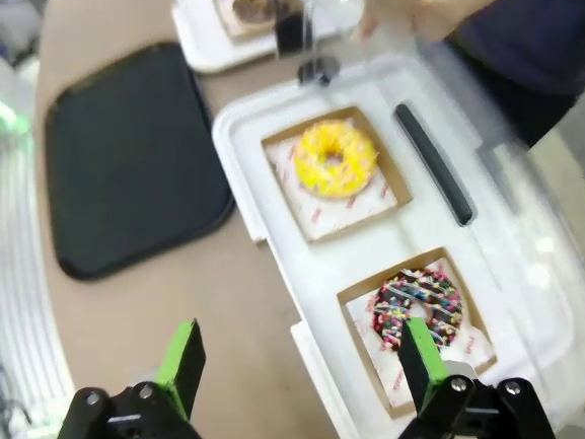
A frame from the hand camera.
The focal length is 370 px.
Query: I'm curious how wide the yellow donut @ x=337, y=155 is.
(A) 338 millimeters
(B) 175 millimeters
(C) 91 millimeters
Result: (C)
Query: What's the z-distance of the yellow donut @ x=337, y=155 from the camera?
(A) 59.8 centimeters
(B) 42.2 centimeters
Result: (B)
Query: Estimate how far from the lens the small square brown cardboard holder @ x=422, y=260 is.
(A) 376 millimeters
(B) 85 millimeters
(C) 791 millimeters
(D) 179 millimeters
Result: (A)
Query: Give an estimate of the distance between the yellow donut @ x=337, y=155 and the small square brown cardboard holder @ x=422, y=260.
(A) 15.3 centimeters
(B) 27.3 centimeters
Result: (A)
